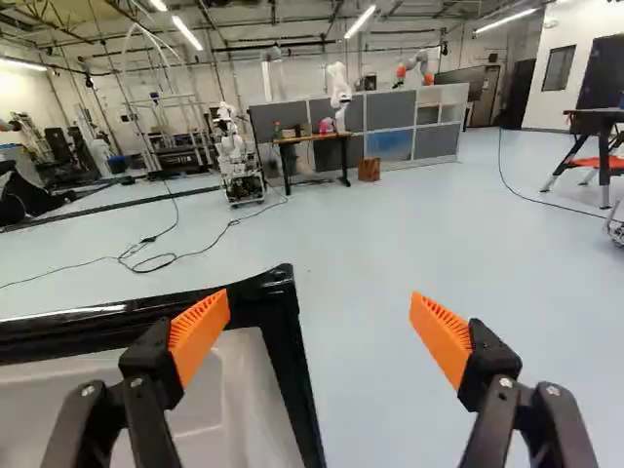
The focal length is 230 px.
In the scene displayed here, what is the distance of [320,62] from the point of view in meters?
6.900

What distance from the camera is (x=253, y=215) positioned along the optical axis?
2693 millimetres

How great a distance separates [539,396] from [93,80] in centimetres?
1043.3

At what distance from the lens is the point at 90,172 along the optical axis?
6.148 m

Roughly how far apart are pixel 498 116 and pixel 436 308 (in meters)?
10.528

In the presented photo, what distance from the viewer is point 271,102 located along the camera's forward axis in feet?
10.705

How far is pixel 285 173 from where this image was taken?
3.435 m

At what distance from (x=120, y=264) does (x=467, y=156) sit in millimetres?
5649

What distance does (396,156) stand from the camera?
4097 millimetres

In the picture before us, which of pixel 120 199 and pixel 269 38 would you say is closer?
pixel 120 199

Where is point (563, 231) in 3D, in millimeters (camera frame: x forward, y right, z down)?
(1836, 1948, -96)

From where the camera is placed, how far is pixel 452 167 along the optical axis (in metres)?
3.953

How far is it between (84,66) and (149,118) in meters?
2.852

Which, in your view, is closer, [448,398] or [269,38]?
[448,398]

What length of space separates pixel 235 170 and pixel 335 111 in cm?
182.8

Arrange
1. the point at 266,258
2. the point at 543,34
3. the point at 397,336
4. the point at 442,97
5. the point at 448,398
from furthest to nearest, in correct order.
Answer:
the point at 543,34 > the point at 442,97 > the point at 266,258 > the point at 397,336 > the point at 448,398

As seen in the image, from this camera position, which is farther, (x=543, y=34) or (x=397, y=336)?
(x=543, y=34)

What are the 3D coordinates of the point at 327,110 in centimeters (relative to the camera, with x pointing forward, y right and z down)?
(353.6, 8.6, -202.3)

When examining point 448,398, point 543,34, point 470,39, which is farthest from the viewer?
point 470,39

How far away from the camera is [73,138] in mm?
6308

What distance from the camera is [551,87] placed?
6.285 m

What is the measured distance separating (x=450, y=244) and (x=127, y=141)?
9.564 m

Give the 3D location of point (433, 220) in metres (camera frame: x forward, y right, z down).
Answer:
(2.191, 1.055, -0.213)
